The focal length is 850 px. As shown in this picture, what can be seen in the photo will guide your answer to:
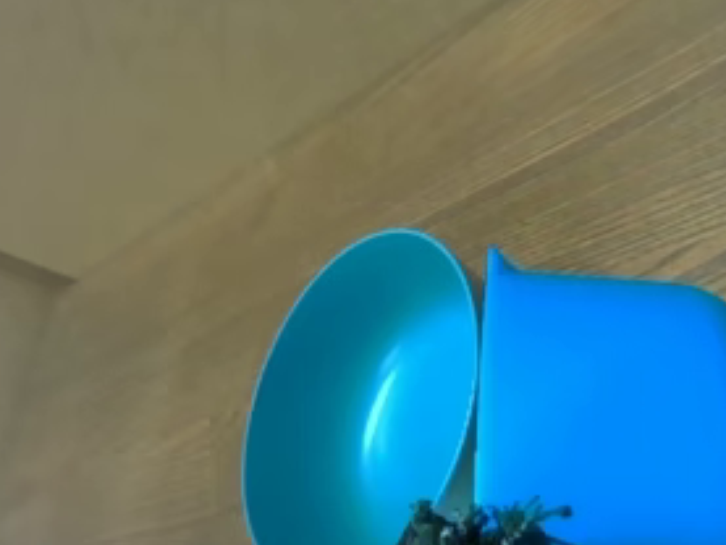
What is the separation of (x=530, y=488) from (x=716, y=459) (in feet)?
0.078

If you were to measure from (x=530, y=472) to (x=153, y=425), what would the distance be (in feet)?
2.362

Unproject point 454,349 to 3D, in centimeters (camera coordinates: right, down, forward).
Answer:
(4.9, 4.0, 44.1)

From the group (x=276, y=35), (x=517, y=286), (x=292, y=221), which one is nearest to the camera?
(x=517, y=286)

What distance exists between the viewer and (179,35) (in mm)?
686

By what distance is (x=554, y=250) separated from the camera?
46.8 centimetres

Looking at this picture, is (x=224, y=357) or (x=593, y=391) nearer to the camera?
(x=593, y=391)

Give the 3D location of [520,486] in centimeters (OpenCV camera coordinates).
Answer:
(2.0, 2.6, 10.4)

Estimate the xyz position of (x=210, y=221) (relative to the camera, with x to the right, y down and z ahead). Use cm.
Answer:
(-14.1, -5.0, 85.3)

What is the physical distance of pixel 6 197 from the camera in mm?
932

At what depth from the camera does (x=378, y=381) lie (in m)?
0.469

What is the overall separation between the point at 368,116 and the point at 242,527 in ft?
1.064

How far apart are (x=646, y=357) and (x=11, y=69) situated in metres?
0.736

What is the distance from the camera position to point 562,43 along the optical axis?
0.529 m

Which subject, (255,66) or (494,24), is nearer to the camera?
(494,24)

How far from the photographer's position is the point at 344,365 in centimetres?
46.8

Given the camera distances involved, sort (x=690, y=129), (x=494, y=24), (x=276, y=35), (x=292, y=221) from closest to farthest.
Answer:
(x=690, y=129), (x=494, y=24), (x=276, y=35), (x=292, y=221)

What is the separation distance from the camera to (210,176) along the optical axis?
33.59 inches

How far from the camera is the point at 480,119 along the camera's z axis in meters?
0.569

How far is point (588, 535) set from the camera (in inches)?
3.91

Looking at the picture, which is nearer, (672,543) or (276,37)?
(672,543)

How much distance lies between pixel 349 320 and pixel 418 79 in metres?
0.261

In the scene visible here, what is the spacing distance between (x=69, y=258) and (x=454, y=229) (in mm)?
627
